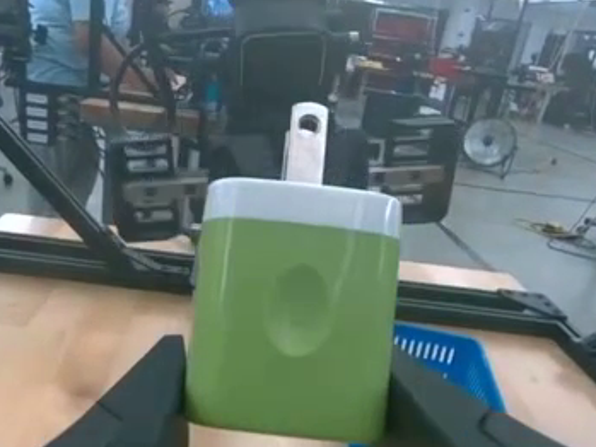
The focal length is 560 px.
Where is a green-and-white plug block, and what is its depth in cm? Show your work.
Position in the image: (296, 309)
Endpoints: (283, 436), (303, 182)
Size in the image = √((303 - 283)² + (436 - 182)²) = 255 px
True size ≈ 3.7 cm
Distance from the camera = focal length · true size / size in the image = 560 · 3.7 / 255 = 8.1 cm
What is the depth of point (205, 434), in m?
0.417
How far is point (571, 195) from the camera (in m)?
4.223
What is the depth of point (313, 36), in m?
0.283
